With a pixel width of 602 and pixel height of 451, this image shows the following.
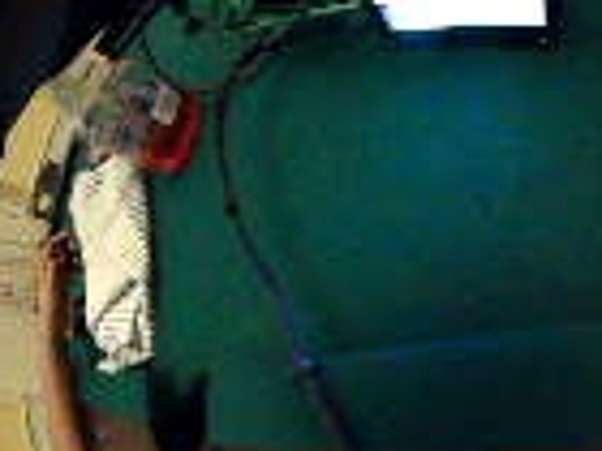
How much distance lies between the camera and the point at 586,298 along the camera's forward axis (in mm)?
111

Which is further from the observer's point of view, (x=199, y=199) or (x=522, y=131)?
(x=199, y=199)

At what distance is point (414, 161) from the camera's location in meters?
0.202

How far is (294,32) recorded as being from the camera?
332 mm

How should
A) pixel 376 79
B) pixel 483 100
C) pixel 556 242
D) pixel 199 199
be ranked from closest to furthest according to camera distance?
pixel 556 242 < pixel 483 100 < pixel 376 79 < pixel 199 199

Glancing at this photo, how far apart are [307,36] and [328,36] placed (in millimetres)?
30

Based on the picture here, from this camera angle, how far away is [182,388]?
0.331m

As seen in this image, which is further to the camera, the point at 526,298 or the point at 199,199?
the point at 199,199

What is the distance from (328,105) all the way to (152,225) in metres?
0.281

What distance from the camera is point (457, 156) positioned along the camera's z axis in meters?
0.181

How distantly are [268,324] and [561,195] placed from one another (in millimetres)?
227

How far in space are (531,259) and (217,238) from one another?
276mm

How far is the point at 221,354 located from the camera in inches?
11.66

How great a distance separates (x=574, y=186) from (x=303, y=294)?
0.191m

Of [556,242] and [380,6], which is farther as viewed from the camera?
[380,6]

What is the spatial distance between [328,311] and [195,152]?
27.9 centimetres

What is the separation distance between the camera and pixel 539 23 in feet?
0.479

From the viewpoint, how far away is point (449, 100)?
197mm

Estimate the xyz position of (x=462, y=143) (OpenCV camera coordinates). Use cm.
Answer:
(9.3, -5.3, 18.1)

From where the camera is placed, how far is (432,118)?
7.96 inches

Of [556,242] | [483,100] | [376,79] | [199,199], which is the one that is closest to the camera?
[556,242]

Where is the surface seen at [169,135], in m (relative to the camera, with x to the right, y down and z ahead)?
(-0.161, -0.106, 0.394)

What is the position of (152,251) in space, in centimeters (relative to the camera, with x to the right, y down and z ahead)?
(-19.0, 2.7, 42.0)
